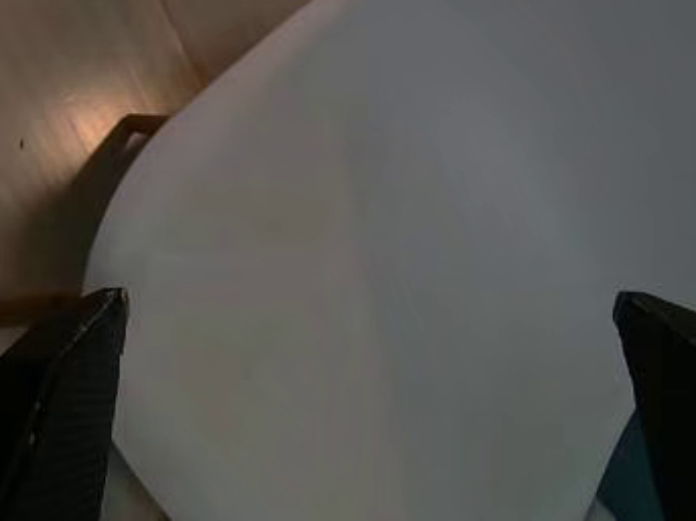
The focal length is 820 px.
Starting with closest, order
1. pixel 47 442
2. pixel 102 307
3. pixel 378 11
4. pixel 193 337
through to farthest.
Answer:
1. pixel 47 442
2. pixel 102 307
3. pixel 193 337
4. pixel 378 11

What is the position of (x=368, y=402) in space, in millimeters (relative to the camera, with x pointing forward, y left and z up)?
(538, -12, -90)

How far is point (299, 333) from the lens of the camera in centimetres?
50.4

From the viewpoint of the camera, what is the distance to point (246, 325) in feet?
1.558

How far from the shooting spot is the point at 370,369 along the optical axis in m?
0.543

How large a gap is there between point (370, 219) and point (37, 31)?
53.5cm

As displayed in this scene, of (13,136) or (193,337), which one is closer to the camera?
(193,337)

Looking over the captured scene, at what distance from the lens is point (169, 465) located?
1.450 feet

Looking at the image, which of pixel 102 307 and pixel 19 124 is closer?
pixel 102 307

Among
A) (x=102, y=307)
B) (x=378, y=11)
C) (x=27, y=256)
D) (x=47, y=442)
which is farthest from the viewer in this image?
(x=27, y=256)

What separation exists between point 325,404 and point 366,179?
6.06 inches

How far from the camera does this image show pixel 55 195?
868 mm

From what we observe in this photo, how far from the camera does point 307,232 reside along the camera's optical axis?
1.691 feet

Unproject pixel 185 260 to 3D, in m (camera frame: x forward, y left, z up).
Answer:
(0.449, 0.090, 0.001)

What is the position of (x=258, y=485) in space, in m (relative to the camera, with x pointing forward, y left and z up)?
(0.470, 0.051, -0.126)

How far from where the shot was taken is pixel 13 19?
861mm

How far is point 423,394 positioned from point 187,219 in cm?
21.9

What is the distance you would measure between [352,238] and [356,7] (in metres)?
0.154

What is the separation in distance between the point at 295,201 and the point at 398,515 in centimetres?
21.4

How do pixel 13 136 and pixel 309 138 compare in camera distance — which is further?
pixel 13 136

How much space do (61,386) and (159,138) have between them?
15.27 inches

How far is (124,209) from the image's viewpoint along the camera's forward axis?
1.431ft

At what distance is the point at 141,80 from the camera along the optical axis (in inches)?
38.46
